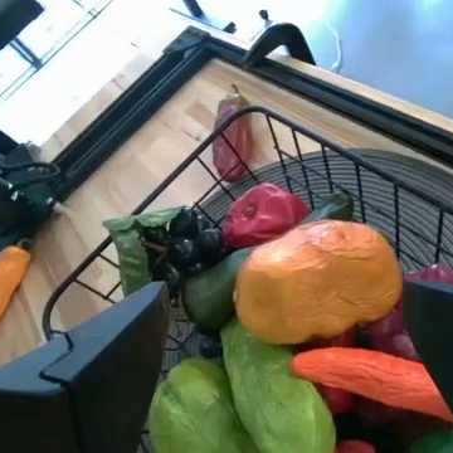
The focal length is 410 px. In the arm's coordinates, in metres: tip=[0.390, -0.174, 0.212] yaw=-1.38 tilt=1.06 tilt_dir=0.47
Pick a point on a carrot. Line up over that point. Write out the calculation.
Carrot: at (390, 379)
Spot straight below the gripper: (376, 394)
Offset right in the picture ≈ 0.007 m
Offset up in the picture ≈ 0.006 m
Picture right, in the arm's axes = (cos(yaw), sin(yaw)) = (cos(-1.38), sin(-1.38)) = (0.190, -0.982)
Picture up, in the arm's axes = (-sin(yaw), cos(yaw)) = (0.982, 0.190)
Move = offset right × picture right + offset up × picture up = 0.007 × (0.190, -0.982) + 0.006 × (0.982, 0.190) = (0.007, -0.006) m
New position = tip + move = (0.390, -0.174) + (0.007, -0.006) = (0.397, -0.180) m
Distance to move = √(0.007² + (-0.006)²) = 0.009 m
Lined up before moving (within 0.02 m)? 0.009 < 0.02, so yes
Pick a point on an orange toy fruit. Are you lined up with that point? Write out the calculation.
Orange toy fruit: at (318, 278)
Spot straight below the gripper: (376, 394)
Offset right in the picture ≈ -0.013 m
Offset up in the picture ≈ 0.048 m
Picture right, in the arm's axes = (cos(yaw), sin(yaw)) = (cos(-1.38), sin(-1.38)) = (0.190, -0.982)
Picture up, in the arm's axes = (-sin(yaw), cos(yaw)) = (0.982, 0.190)
Move = offset right × picture right + offset up × picture up = -0.013 × (0.190, -0.982) + 0.048 × (0.982, 0.190) = (0.045, 0.022) m
New position = tip + move = (0.390, -0.174) + (0.045, 0.022) = (0.435, -0.152) m
Distance to move = √(0.045² + 0.022²) = 0.050 m
Lined up (within 0.02 m)? 0.050 ≥ 0.02, so no
